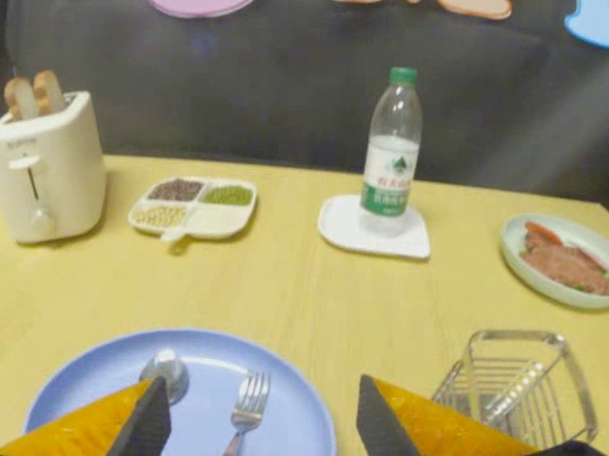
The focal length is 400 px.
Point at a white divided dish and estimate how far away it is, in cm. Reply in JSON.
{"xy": [212, 220], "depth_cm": 49.1}
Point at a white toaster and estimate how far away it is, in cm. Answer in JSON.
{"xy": [44, 159], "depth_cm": 39.7}
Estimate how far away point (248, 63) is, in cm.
64.7
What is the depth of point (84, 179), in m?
0.46
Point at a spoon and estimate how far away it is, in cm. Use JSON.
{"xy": [163, 366], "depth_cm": 28.5}
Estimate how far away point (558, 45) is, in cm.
50.0
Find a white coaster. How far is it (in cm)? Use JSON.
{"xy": [342, 229], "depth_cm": 50.0}
